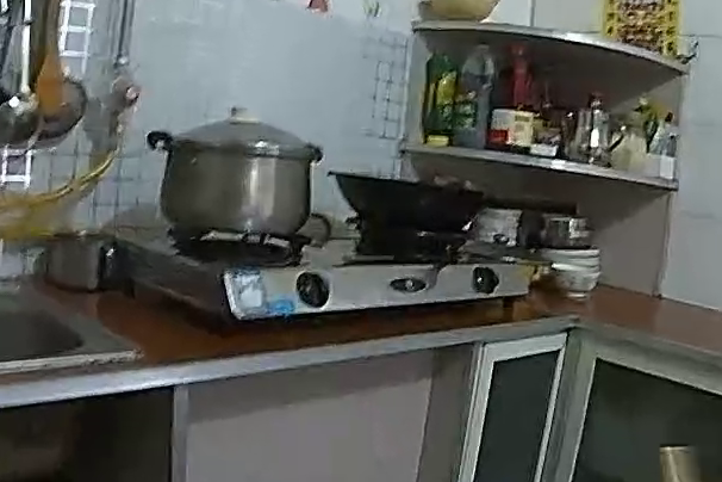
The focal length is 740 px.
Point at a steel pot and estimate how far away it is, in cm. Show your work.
Position in the image: (240, 173)
Endpoints: (164, 169), (310, 174)
Apparent size = √((310 - 164)² + (174 - 169)²) = 146 px
True size ≈ 22.8 cm
Depth = focal length × true size / apparent size = 740 × 22.8 / 146 = 115.6 cm
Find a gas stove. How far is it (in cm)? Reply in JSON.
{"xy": [240, 282], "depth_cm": 98.3}
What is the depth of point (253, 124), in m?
1.12
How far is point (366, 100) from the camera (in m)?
1.74
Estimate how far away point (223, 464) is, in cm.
101.8
